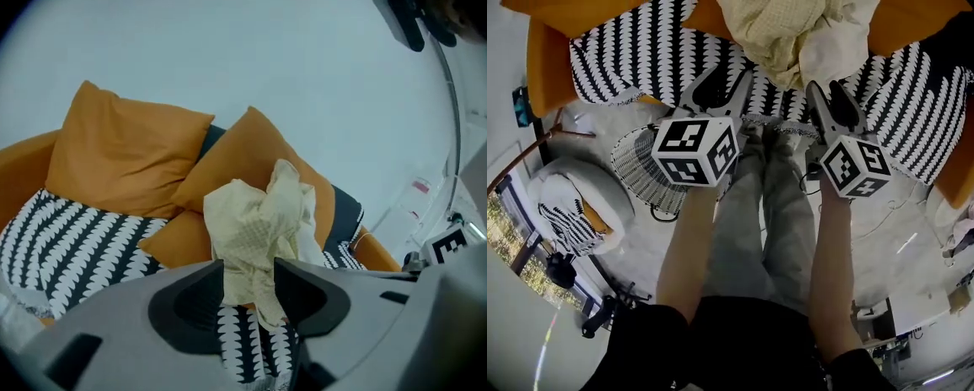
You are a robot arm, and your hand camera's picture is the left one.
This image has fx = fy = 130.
The range from the camera to the spot at pixel (227, 95) is 16.4 in.
As far as I can tell, the spot at pixel (208, 103) is 16.8 in from the camera.
Between the spot at pixel (240, 109) and the spot at pixel (153, 106), the greater distance from the camera belongs to the spot at pixel (240, 109).
Relative to the camera, the spot at pixel (353, 162) sits at a depth of 22.3 in.
The straight-line distance between the spot at pixel (153, 106) and the spot at pixel (353, 162) is 36.2 in.
The distance from the spot at pixel (261, 141) to the spot at pixel (227, 95) is 11.1 in.
The extra depth of the spot at pixel (169, 102) over the spot at pixel (261, 141) is 3.2 in.
